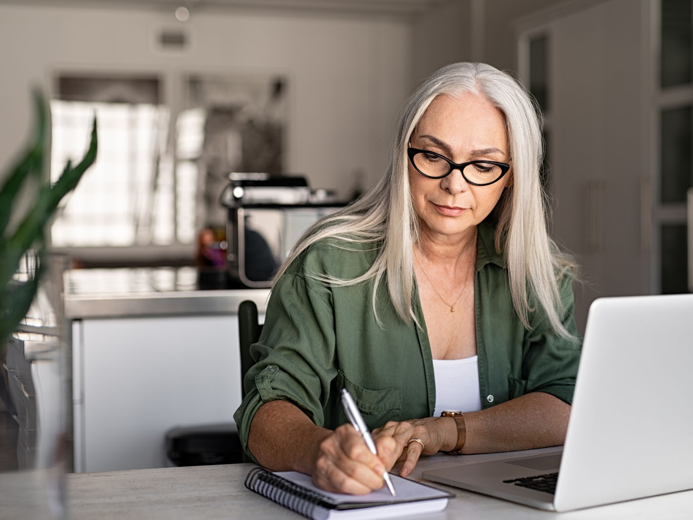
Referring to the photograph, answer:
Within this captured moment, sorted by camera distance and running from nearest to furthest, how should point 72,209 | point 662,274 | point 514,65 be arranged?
point 662,274 < point 514,65 < point 72,209

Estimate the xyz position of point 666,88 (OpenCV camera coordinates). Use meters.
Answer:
(1.44, -0.77, 4.27)

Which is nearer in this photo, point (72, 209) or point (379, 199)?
point (379, 199)

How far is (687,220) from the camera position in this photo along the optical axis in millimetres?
4049

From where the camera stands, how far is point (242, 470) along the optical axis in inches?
50.6

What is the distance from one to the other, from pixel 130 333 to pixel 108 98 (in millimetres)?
5868

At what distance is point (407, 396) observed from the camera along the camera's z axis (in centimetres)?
162

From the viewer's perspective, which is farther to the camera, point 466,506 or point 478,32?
point 478,32

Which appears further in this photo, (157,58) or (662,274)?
(157,58)

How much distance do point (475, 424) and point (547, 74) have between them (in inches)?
160

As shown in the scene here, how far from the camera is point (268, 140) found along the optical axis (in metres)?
8.37

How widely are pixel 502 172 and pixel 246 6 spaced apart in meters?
6.87

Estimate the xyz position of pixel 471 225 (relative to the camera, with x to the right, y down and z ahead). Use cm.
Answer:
(21, -6, 165)

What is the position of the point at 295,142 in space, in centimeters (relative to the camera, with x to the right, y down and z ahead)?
(-45, -103, 847)

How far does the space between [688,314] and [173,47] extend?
24.8ft

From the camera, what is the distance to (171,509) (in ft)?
3.53

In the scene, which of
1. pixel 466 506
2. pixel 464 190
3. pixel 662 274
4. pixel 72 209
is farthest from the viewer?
pixel 72 209

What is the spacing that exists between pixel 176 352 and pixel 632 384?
5.74ft

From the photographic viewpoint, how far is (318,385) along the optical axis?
4.91 feet

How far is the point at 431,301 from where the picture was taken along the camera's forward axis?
1700 mm

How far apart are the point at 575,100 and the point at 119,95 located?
4.37m

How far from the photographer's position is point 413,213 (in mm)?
1658

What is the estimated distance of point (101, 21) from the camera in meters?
7.98
